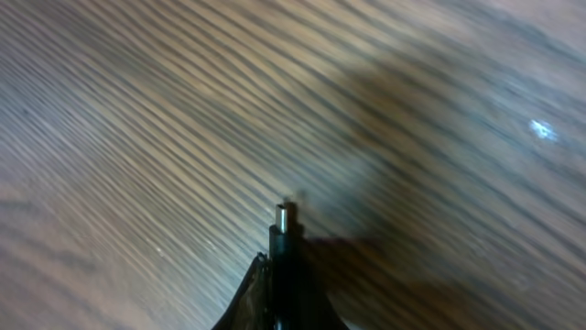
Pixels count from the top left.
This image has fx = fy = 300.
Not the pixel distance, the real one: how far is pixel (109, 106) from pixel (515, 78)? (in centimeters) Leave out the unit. 14
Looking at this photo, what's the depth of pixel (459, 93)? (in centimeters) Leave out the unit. 8
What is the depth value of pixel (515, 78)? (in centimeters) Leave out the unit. 8
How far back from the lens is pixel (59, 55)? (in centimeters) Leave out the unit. 13
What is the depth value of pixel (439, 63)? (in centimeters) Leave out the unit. 8
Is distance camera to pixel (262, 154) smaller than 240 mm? Yes.
